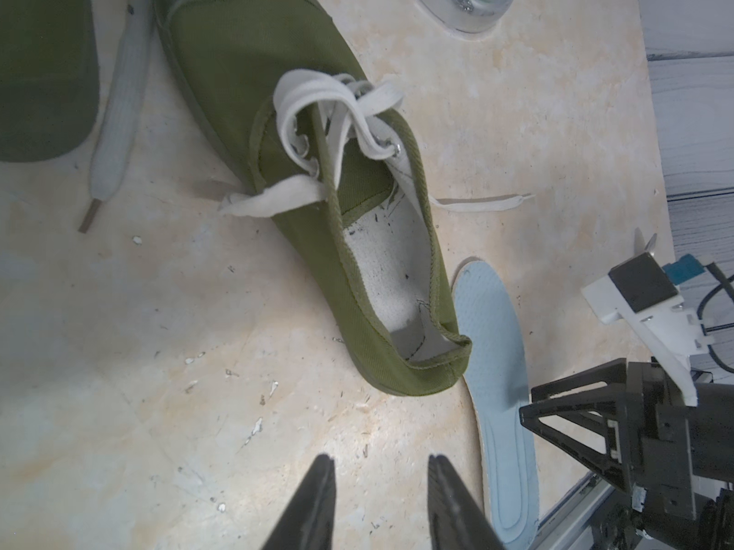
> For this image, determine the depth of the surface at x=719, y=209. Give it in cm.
48.2 cm
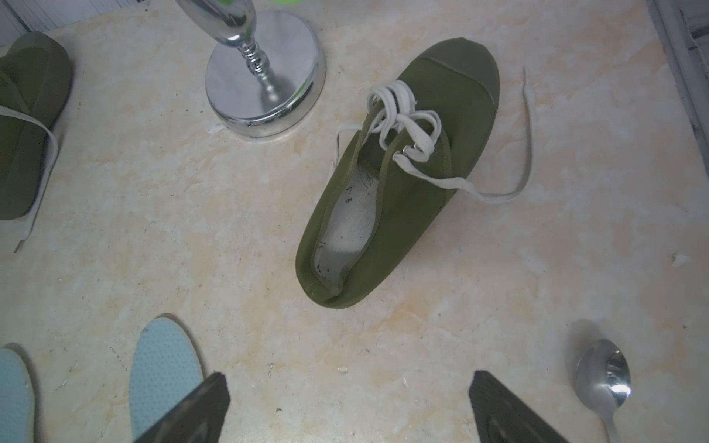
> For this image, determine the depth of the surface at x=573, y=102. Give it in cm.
22.8 cm
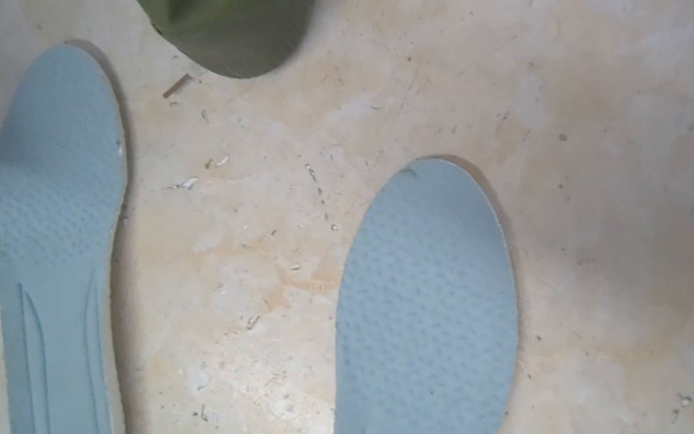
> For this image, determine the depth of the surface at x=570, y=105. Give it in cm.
20.1 cm
